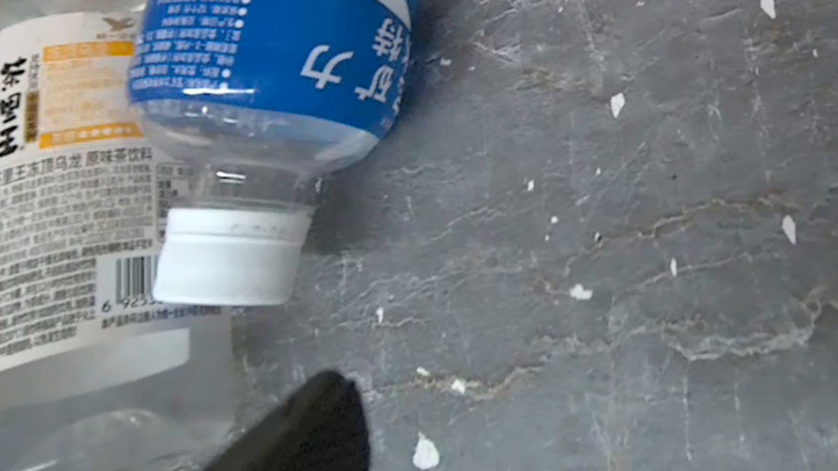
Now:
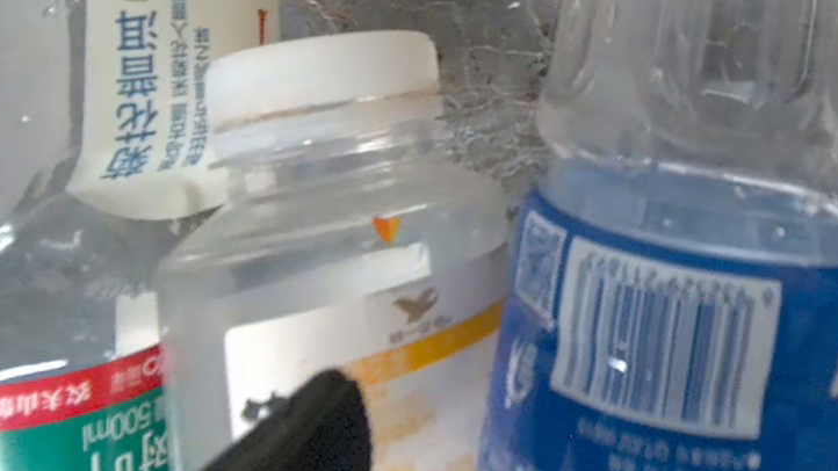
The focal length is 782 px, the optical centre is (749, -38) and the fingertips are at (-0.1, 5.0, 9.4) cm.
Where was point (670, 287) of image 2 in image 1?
out of view
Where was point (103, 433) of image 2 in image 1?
out of view
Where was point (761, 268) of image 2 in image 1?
out of view
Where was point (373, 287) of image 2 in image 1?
[90, 8]
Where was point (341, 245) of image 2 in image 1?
out of view
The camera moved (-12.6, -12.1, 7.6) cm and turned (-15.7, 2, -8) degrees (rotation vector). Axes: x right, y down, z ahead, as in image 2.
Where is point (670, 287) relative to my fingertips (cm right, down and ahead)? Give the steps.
Same point in image 1: out of view, so can't triangulate
Depth by eye ≈ 10.2 cm
Right of the camera ≈ -1.0 cm
Down from the camera ≈ 4.0 cm
Offset = (right, down, depth) − fingertips = (-1.0, 4.0, 10.2) − (-0.1, 5.0, 9.4) = (-0.9, -1.0, 0.8) cm
Between the fingers? maybe
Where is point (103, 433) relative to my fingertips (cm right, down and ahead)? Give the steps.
Same point in image 1: out of view, so can't triangulate
Depth by eye ≈ 14.2 cm
Right of the camera ≈ -11.7 cm
Down from the camera ≈ 8.0 cm
Offset = (right, down, depth) − fingertips = (-11.7, 8.0, 14.2) − (-0.1, 5.0, 9.4) = (-11.6, 3.0, 4.8) cm
Between the fingers? no
